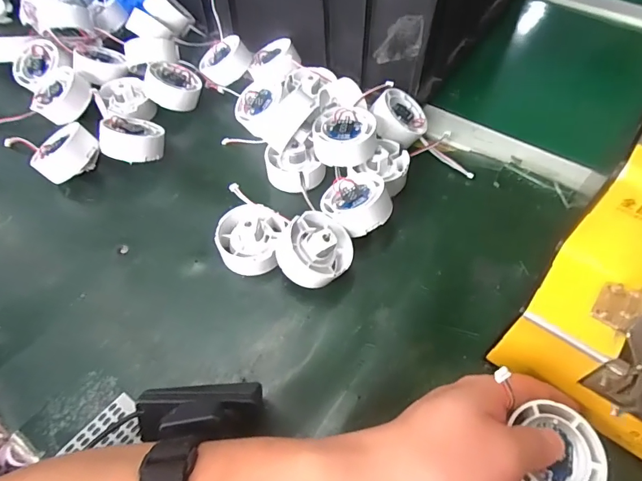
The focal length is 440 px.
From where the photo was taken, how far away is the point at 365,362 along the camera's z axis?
0.300 metres

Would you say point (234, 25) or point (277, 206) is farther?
point (234, 25)

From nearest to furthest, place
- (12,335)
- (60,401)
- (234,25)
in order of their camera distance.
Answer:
(60,401) < (12,335) < (234,25)

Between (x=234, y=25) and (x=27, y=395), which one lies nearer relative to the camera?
(x=27, y=395)

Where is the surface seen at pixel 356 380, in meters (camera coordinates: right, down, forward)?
(0.024, 0.094, 0.292)

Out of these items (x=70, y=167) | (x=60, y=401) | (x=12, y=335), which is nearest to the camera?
(x=60, y=401)

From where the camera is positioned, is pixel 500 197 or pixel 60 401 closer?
pixel 60 401

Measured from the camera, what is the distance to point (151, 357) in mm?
310

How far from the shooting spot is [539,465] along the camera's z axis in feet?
0.735

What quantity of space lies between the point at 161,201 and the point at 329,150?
0.165 metres

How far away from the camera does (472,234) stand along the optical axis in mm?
359

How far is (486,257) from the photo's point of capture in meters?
0.346

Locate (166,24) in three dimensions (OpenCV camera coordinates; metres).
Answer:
(-0.176, -0.247, 0.497)

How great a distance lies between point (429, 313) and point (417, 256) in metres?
0.051

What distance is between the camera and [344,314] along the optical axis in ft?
1.055

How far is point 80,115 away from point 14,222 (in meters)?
0.117

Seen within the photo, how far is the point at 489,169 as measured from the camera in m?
0.403

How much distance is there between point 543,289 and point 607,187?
65 mm

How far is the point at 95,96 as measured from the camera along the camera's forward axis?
1.452 feet

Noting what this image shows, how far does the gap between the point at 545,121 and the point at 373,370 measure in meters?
0.572

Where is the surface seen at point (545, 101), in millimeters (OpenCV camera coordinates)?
(345, -213, 669)

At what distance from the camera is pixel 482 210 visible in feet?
1.229

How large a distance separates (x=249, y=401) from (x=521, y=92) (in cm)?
64.5
